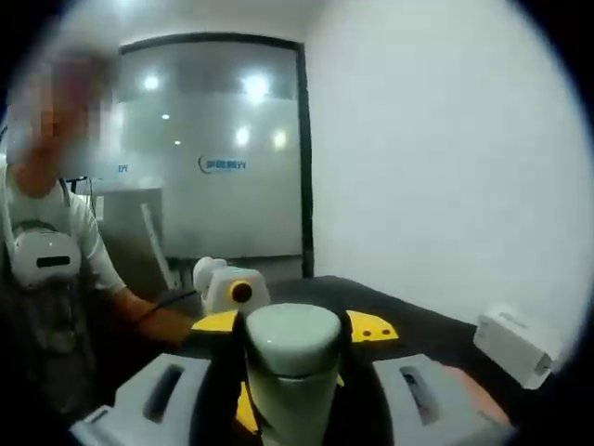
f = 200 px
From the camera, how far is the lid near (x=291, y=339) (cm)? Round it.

~8cm

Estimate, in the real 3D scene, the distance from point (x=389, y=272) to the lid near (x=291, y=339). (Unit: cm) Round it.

~54cm

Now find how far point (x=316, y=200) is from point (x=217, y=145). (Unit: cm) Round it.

~57cm

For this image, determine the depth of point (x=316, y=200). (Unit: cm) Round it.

~98cm

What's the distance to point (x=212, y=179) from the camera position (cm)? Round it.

~87cm

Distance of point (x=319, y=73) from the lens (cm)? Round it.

~86cm

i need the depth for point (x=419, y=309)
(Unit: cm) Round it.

~39cm

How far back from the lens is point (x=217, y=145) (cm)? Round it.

~88cm

